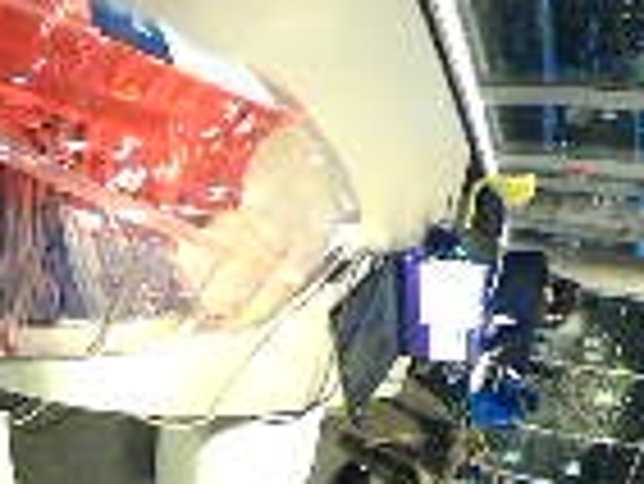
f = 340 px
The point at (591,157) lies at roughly 2.94 m from the camera.
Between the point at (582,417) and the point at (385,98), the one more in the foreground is the point at (385,98).
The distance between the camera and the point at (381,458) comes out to 1.78 m.
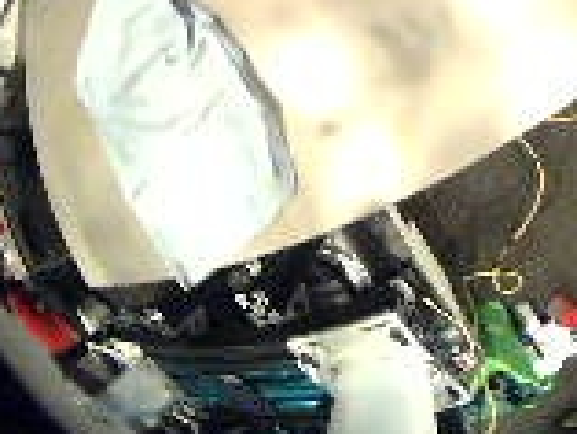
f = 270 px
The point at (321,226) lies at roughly 0.33 m from the camera.
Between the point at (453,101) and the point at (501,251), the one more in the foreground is the point at (453,101).
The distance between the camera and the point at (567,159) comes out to 0.73 m.
